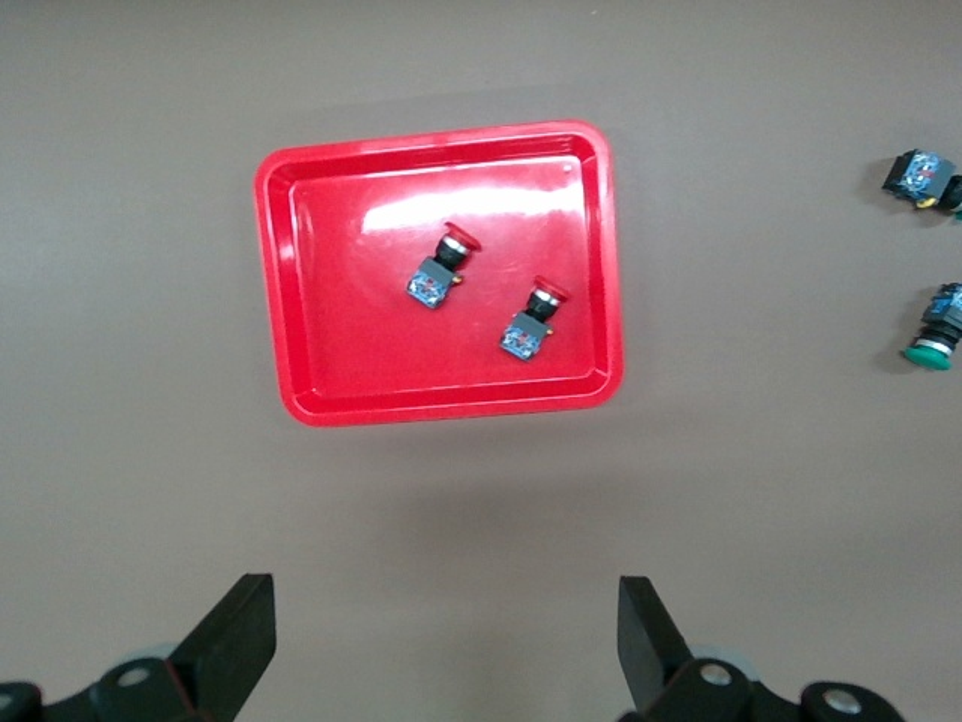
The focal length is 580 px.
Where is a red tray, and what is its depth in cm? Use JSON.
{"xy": [363, 331], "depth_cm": 58.3}
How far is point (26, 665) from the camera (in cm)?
65.3
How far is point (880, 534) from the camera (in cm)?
59.0
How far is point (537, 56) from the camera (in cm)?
54.2
